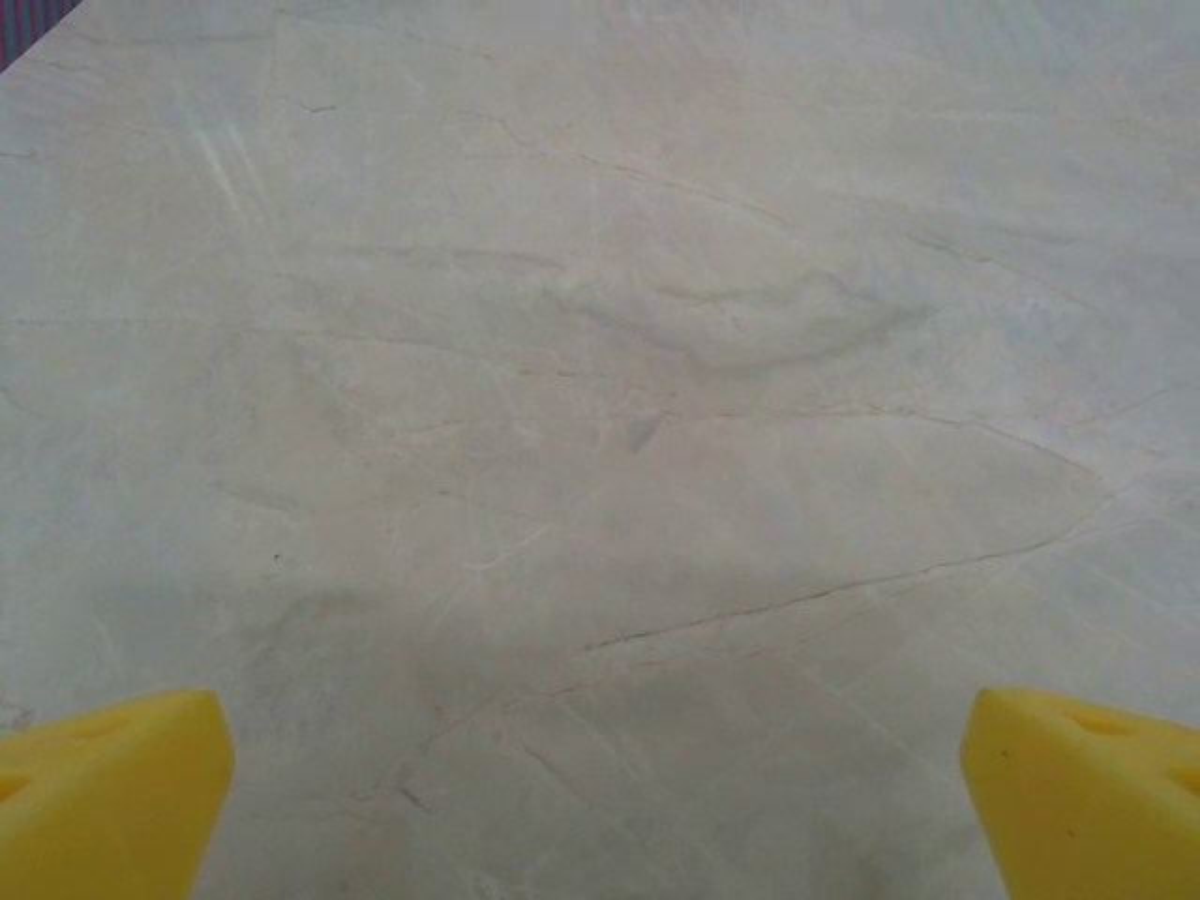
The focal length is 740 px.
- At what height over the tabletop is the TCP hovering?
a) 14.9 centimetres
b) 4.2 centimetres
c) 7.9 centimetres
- b)
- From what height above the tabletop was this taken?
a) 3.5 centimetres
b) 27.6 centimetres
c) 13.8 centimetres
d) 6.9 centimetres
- c)
